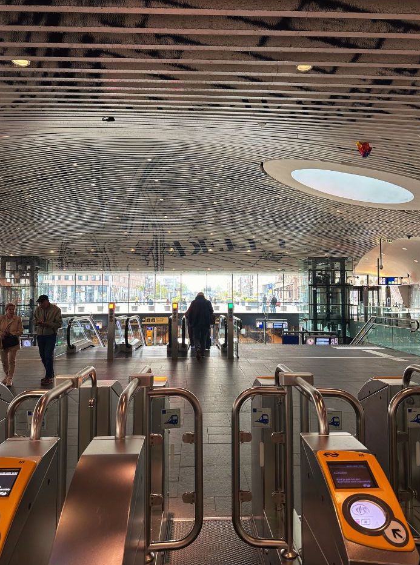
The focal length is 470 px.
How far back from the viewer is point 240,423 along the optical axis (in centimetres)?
574

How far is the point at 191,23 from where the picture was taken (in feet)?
16.0

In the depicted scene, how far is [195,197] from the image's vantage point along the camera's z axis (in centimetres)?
1477

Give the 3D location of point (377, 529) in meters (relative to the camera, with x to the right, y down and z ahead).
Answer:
(0.54, 0.79, 1.51)

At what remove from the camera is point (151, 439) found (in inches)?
97.4

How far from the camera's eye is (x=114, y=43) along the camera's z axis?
517 cm

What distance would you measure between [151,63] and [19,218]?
40.4 feet

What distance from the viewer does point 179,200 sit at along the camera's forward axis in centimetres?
1517

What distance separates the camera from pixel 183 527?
317cm

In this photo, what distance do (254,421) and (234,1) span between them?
4003mm

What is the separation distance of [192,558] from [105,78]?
546 cm

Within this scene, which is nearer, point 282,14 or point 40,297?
point 282,14

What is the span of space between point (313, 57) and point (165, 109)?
2.37 m

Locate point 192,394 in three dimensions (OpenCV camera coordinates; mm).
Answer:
(-92, 588, 2454)

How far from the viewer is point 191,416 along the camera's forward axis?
236 inches

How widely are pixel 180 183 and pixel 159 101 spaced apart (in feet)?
21.7

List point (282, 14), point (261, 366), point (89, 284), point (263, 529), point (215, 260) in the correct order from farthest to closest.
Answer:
point (89, 284) > point (215, 260) > point (261, 366) > point (282, 14) > point (263, 529)

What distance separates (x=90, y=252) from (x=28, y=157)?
14898 millimetres

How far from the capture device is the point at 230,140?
914 centimetres

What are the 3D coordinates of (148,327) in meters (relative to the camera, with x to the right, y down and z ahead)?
(-4.15, 3.08, 31.65)

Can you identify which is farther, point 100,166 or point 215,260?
point 215,260

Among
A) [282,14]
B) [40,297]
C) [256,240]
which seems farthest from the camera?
[256,240]

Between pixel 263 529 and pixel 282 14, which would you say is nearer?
pixel 263 529
